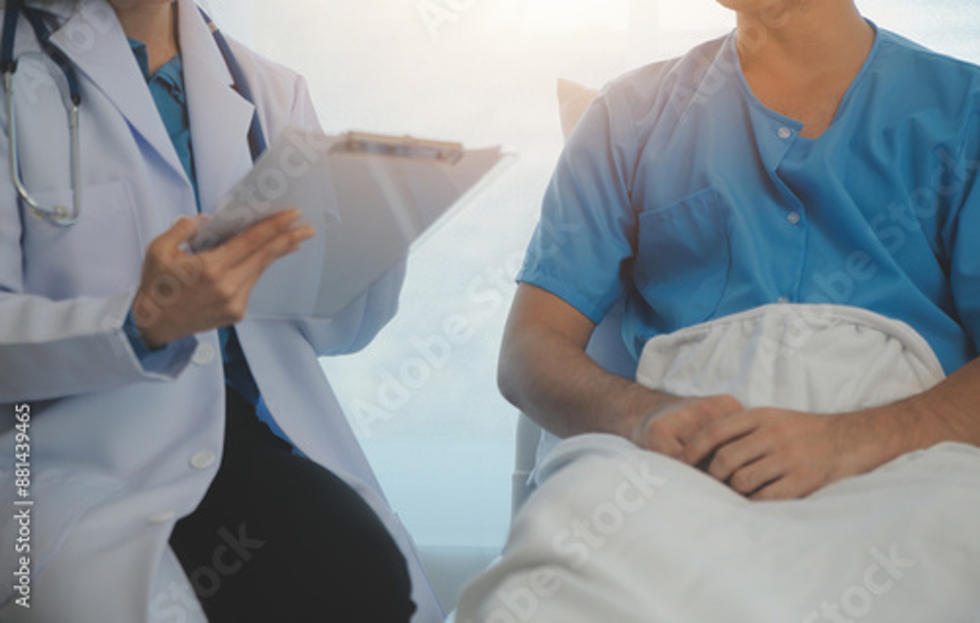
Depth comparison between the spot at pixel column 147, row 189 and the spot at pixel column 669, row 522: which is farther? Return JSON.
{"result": "spot at pixel column 147, row 189"}
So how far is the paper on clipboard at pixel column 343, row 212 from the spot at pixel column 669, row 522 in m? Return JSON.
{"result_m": 0.40}
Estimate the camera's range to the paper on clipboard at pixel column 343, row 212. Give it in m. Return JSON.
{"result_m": 1.27}
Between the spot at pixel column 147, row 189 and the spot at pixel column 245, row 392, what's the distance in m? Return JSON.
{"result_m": 0.23}
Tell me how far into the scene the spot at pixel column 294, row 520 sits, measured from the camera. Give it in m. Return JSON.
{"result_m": 1.34}
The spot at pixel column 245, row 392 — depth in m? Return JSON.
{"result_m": 1.46}
